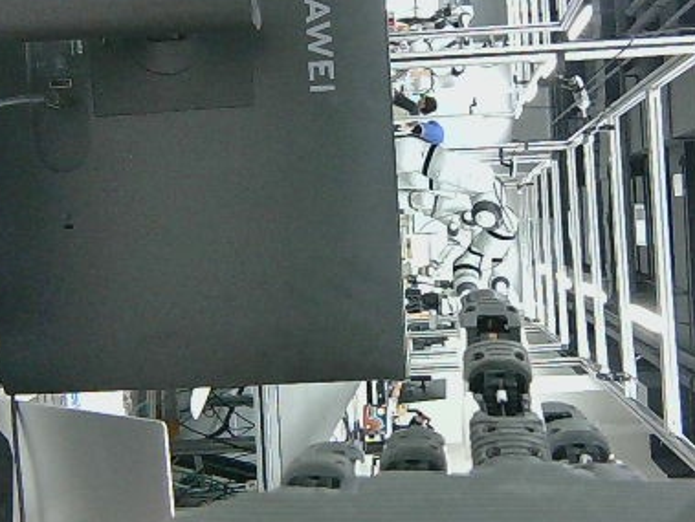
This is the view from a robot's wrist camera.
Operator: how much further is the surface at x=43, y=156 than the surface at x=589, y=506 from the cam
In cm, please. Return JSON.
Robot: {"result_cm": 54.9}
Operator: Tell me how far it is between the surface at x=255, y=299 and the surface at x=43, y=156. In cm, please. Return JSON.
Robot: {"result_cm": 19.1}
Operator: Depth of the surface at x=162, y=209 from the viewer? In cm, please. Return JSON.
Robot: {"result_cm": 63.7}
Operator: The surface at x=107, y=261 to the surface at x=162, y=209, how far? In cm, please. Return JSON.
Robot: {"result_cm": 5.7}
